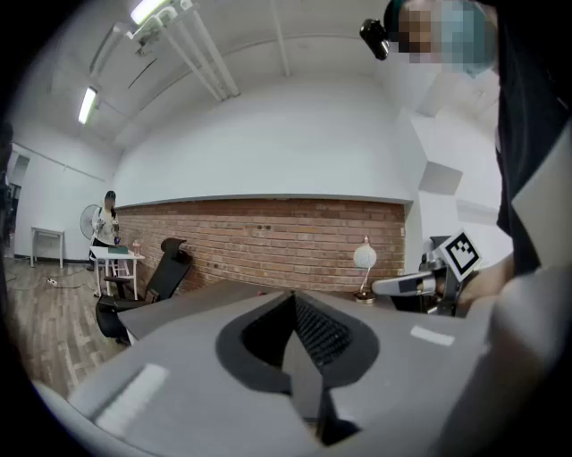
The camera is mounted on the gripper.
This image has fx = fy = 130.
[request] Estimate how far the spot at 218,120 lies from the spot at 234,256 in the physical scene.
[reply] 1.437 m.
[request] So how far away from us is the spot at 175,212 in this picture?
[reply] 1.224 m.
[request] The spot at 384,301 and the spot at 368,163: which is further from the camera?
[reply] The spot at 368,163.
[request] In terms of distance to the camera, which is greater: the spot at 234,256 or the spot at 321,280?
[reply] The spot at 234,256.
